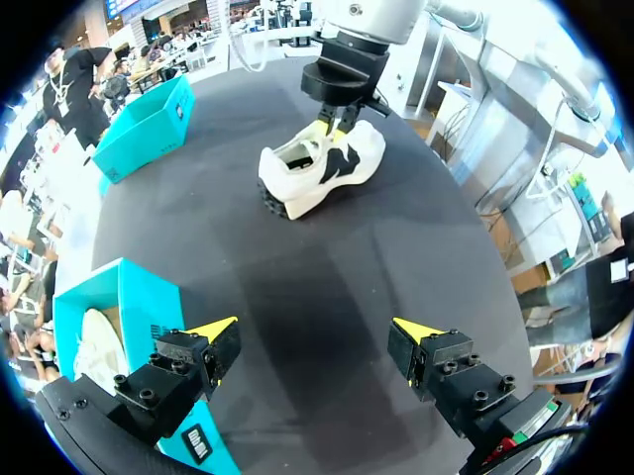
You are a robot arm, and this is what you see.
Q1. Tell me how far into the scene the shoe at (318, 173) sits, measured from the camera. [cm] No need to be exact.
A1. The depth of the shoe at (318, 173) is 31 cm.

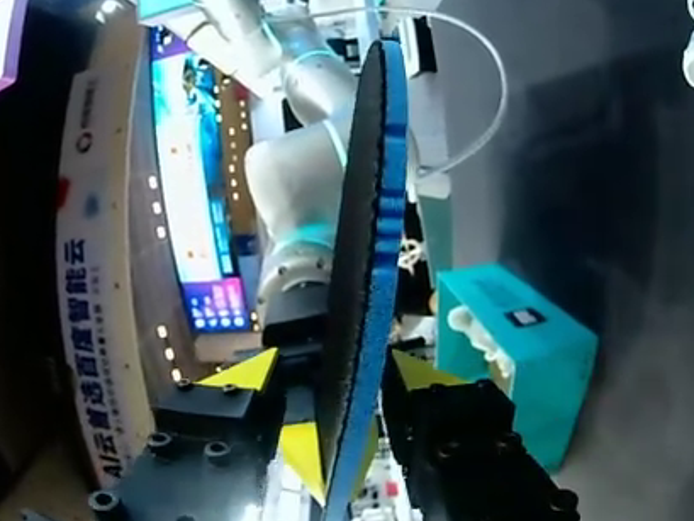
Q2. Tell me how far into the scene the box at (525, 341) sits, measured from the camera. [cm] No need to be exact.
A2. The depth of the box at (525, 341) is 43 cm.

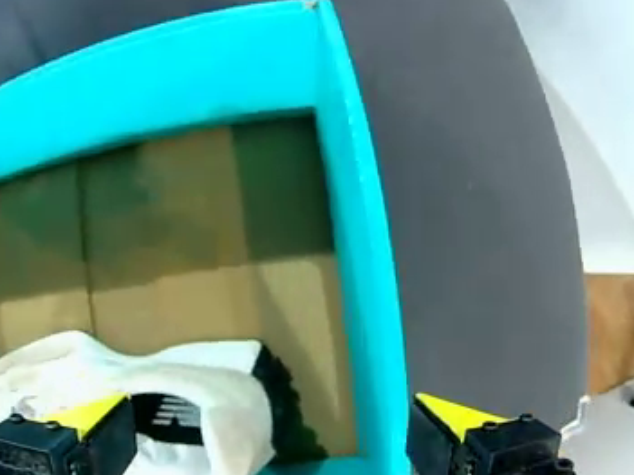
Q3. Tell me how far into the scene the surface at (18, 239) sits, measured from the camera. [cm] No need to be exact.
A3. The depth of the surface at (18, 239) is 28 cm.

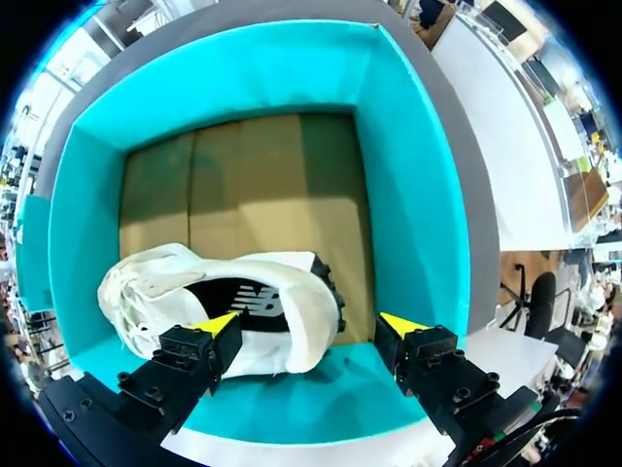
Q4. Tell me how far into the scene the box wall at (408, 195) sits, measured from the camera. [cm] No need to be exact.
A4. The depth of the box wall at (408, 195) is 13 cm.

